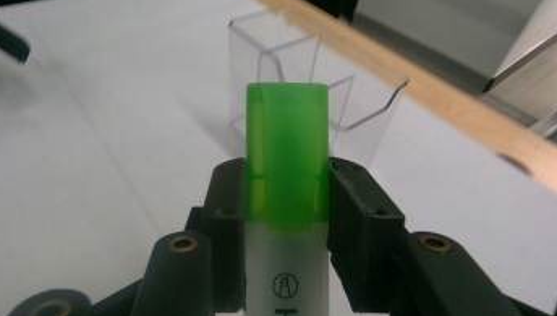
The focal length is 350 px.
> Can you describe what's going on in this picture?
A dark gripper is holding an upright object between its two fingers above a pale, flat surface. A clear plastic holder stands behind it, and a light wooden edge runs across the upper right.
> What's nearer the camera in this picture, the point at (358, 135) or the point at (493, 154)?
the point at (358, 135)
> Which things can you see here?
Gripper fingers, a green and white object, a clear plastic holder, a pale surface, a wooden edge
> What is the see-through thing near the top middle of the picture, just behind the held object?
It is a clear plastic holder or container with an open top.
> Tell me by how much the point at (131, 98) is farther from the camera than the bright green cap @ (285, 217). Measure in cm. A rough figure will do.
26 cm
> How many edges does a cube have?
Twelve edges
